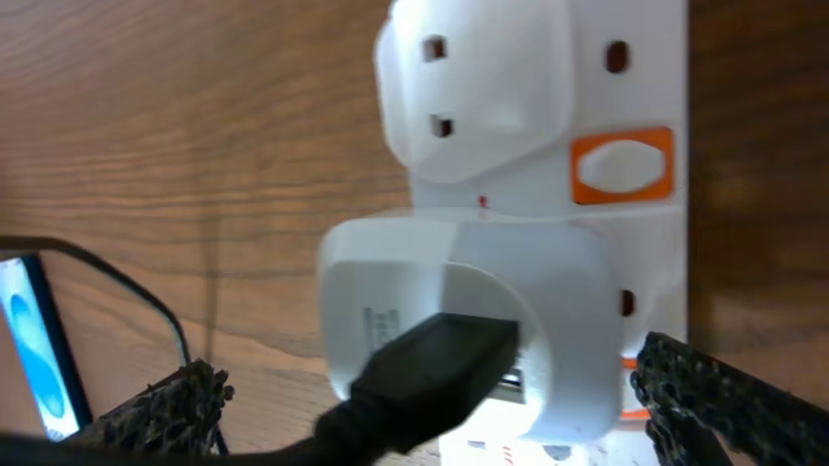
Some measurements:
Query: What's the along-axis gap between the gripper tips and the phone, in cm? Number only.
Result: 17.7
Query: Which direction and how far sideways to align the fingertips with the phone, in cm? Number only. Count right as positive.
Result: -27.9
